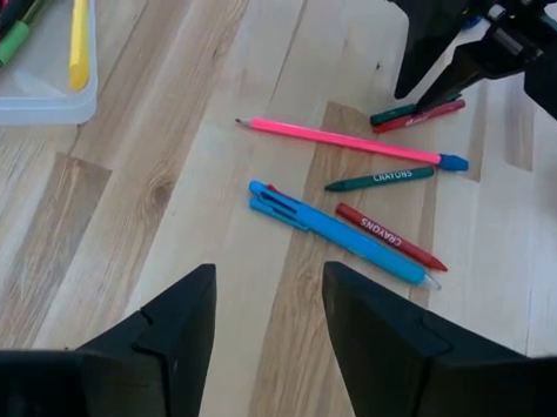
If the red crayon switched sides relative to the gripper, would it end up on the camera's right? no
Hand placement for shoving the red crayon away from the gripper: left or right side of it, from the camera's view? left
